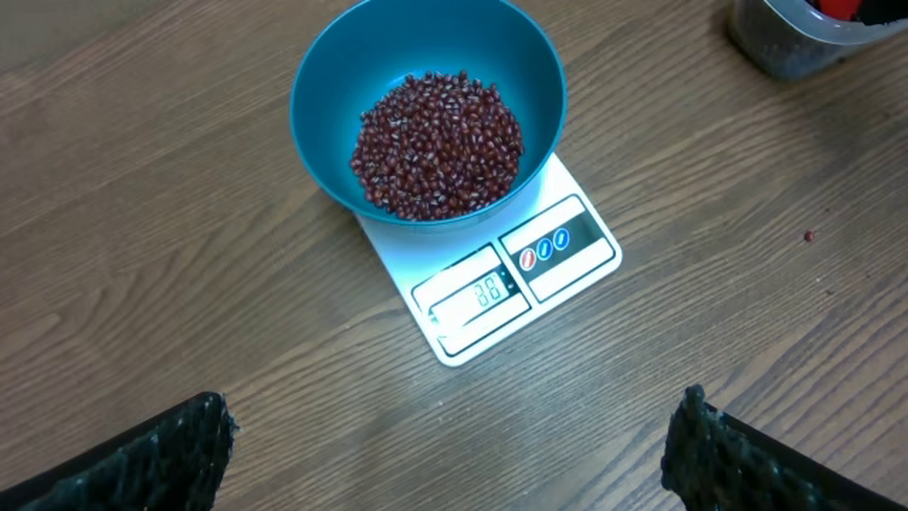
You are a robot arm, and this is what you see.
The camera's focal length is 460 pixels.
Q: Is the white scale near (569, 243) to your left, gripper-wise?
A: nope
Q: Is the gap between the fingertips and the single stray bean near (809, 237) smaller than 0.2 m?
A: nope
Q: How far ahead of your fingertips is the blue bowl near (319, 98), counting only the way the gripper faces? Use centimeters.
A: approximately 24.7 cm
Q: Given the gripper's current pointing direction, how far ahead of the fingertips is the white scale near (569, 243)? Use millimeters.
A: approximately 232 mm
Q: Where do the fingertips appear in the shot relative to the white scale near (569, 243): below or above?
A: below
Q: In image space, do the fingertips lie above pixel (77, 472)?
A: yep
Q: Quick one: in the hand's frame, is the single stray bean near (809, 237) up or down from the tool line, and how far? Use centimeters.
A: down by 6.5 cm
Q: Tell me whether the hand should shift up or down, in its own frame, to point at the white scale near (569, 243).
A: down
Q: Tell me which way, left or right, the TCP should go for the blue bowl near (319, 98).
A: left
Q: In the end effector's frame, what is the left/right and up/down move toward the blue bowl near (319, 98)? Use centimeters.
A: left by 8.9 cm / up by 3.2 cm
